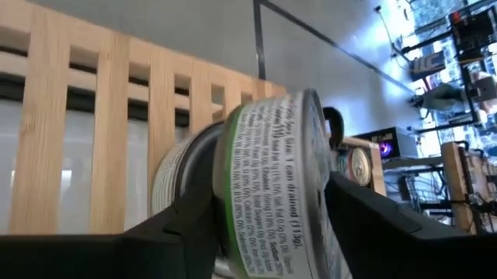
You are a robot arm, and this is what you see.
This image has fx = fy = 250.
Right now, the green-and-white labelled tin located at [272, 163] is 32 mm from the gripper tips.
